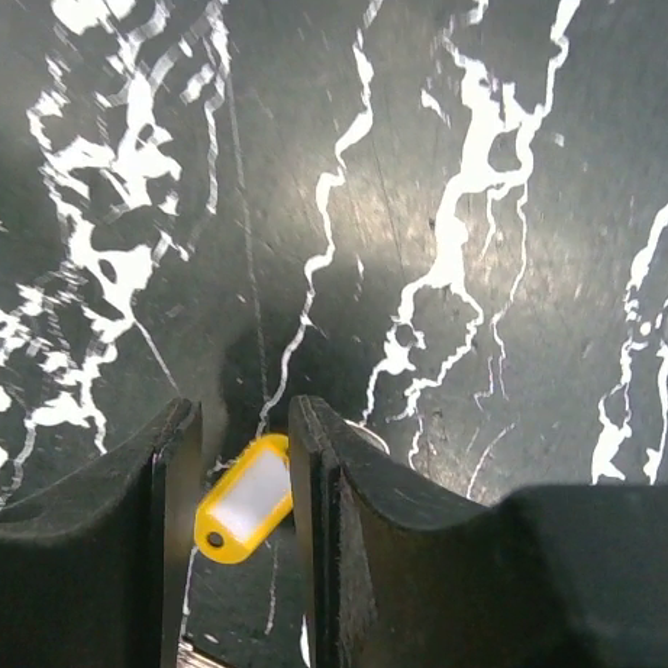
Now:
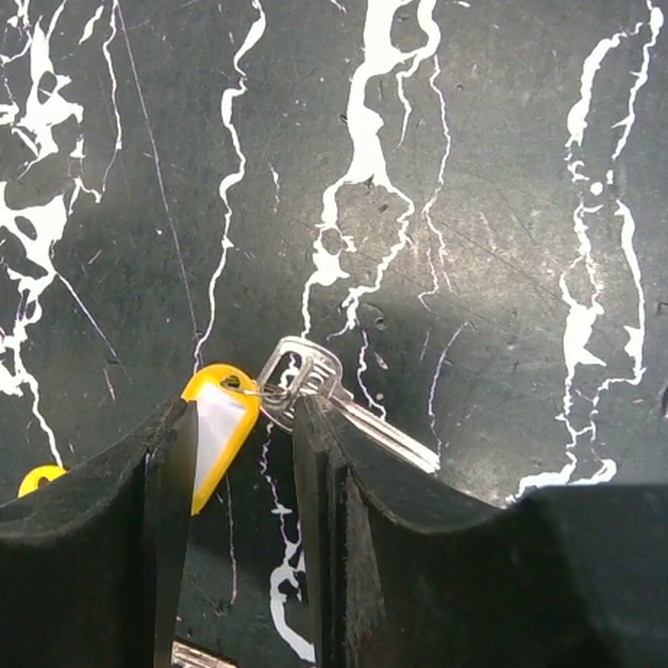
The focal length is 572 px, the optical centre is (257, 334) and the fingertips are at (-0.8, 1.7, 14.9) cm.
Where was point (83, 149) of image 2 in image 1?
[176, 207]
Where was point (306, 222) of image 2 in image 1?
[383, 313]
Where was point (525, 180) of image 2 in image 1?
[585, 311]
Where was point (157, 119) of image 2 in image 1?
[253, 191]
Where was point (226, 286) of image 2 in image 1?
[299, 359]
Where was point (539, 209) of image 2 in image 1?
[593, 338]
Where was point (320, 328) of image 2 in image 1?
[382, 410]
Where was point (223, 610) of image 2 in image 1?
[258, 638]
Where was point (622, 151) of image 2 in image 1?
out of view
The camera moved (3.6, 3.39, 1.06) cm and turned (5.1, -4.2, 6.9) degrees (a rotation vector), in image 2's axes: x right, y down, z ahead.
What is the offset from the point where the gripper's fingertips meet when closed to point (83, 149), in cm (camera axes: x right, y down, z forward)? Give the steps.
Same point in image 1: (176, 207)
Lens distortion: small
Corrected for the turn = (176, 207) rotated by (-5.1, 4.2, -6.9) degrees = (208, 268)
Shift in x = 208 - 83 = 125 px
Pixels from centre = 208 - 257 = -49 px
Depth = (focal length × move right - pixels from centre × move ahead) / shift = (572 × 3.6 - (-49) × 1.06) / 125 = (2059.2 - (-51.94)) / 125 = 2111.14 / 125 = 16.9 cm
Right of the camera = (x - centre x) × depth / focal length = (83 - 257) × 16.9 / 572 = -5.1 cm
Down from the camera = (y - centre y) × depth / focal length = (149 - 334) × 16.9 / 572 = -5.5 cm
Offset = (right, down, depth) - fingertips = (-5.1, -5.5, 16.9) - (-0.8, 1.7, 14.9) = (-4.3, -7.2, 2.0) cm
Between the fingers? no
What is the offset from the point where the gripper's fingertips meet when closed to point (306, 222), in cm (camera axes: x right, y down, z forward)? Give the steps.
Same point in image 1: (383, 313)
Lens distortion: small
Corrected for the turn = (383, 313) rotated by (-5.1, 4.2, -6.9) degrees = (427, 346)
Shift in y = 346 - 222 = 124 px
Pixels from centre = 346 - 334 = 12 px
Depth = (focal length × move down - pixels from centre × move ahead) / shift = (572 × 3.39 - 12 × 1.06) / 124 = (1939.08 - 12.72) / 124 = 1926.36 / 124 = 15.5 cm
Right of the camera = (x - centre x) × depth / focal length = (306 - 257) × 15.5 / 572 = 1.3 cm
Down from the camera = (y - centre y) × depth / focal length = (222 - 334) × 15.5 / 572 = -3.0 cm
Offset = (right, down, depth) - fingertips = (1.3, -3.0, 15.5) - (-0.8, 1.7, 14.9) = (2.1, -4.7, 0.6) cm
Between the fingers? no
